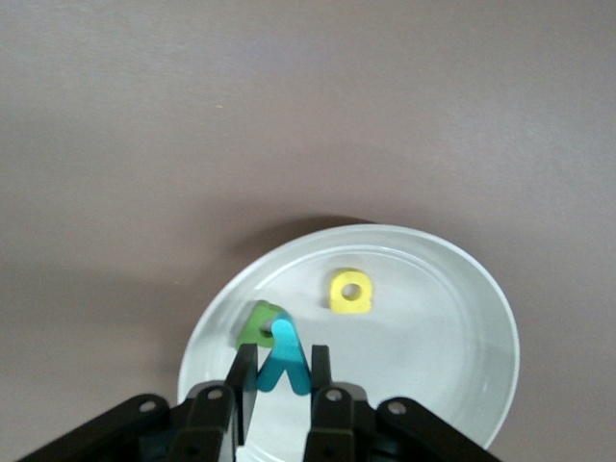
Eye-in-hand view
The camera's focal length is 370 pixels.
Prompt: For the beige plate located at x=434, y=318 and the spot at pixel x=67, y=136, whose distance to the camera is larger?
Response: beige plate located at x=434, y=318

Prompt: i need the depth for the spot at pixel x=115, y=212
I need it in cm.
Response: 19.6

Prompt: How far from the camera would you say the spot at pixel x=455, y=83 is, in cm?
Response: 20.3

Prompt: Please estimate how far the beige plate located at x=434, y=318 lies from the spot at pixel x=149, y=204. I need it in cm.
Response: 17.8

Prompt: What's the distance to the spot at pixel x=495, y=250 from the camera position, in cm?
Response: 23.1

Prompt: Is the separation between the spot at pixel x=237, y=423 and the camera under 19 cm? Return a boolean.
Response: True

